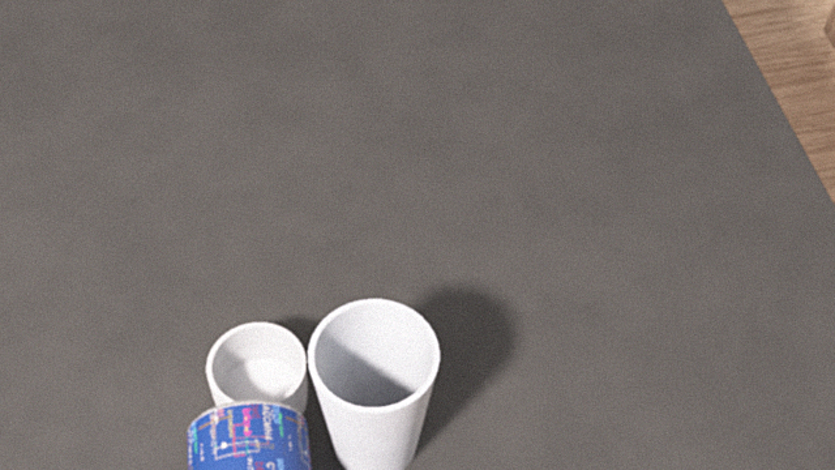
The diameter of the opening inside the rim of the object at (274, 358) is 5.7 cm.
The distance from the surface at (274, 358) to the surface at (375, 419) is 15.3 cm.
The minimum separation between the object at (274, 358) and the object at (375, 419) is 2.0 cm.
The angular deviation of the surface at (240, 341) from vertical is 1 degree.
